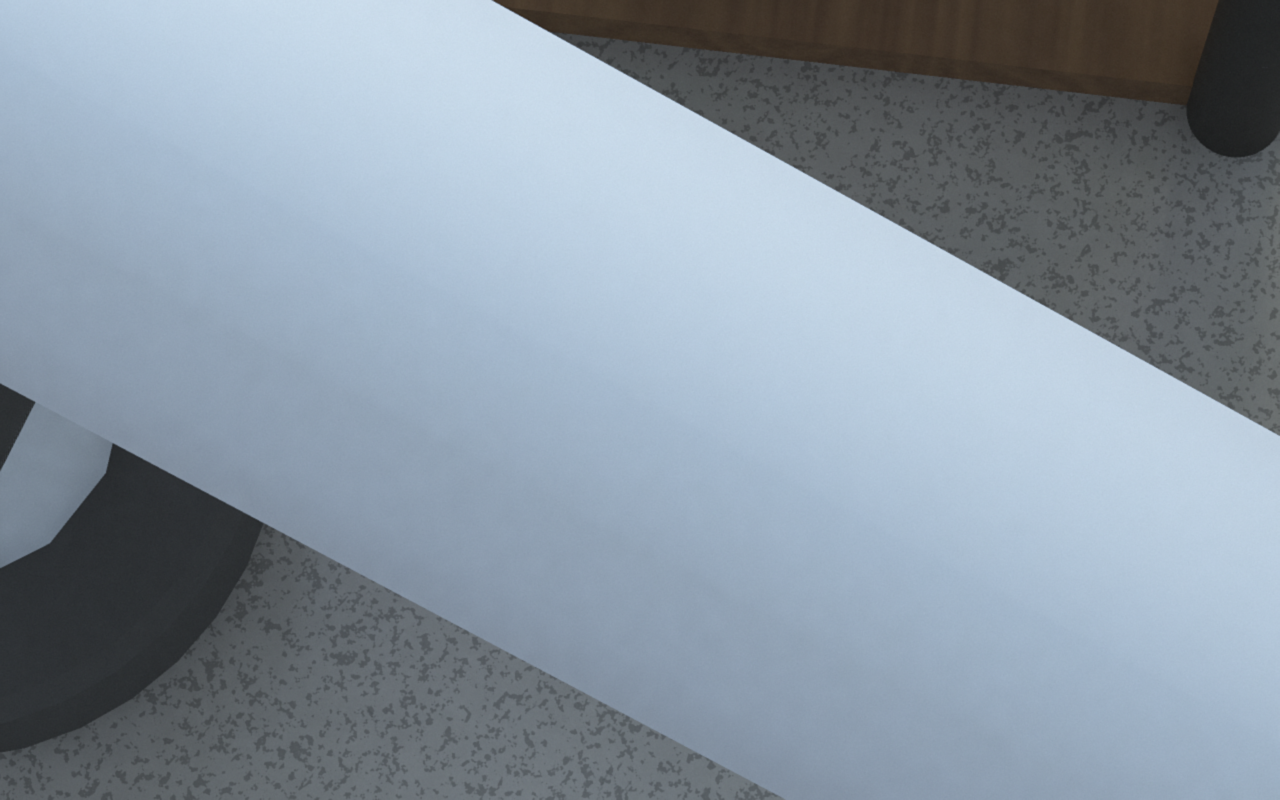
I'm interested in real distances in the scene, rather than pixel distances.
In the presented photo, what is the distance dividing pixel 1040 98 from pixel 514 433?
0.381 meters

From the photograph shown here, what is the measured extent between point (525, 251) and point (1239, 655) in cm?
11.1

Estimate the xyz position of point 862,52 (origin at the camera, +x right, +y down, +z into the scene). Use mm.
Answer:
(46, -72, 968)

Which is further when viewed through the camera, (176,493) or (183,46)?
(176,493)

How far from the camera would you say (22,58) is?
600 millimetres

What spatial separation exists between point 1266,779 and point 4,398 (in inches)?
9.86

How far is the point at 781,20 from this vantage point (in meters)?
0.968

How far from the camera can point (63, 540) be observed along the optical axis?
0.918 metres

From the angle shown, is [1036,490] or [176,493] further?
[176,493]

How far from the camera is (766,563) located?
2.033 feet

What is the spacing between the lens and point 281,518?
0.635 meters

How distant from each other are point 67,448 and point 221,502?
0.043 meters

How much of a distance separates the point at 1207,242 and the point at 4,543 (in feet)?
0.844

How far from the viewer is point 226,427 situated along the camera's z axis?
620 mm

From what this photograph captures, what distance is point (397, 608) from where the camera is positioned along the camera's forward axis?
37.36 inches

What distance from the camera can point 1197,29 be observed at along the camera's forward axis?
96.6 cm

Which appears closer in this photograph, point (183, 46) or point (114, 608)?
point (183, 46)

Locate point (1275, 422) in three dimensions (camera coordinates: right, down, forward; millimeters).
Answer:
(131, 5, 957)

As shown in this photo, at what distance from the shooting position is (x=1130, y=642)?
625mm

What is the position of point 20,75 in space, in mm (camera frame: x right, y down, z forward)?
(-80, -42, 601)
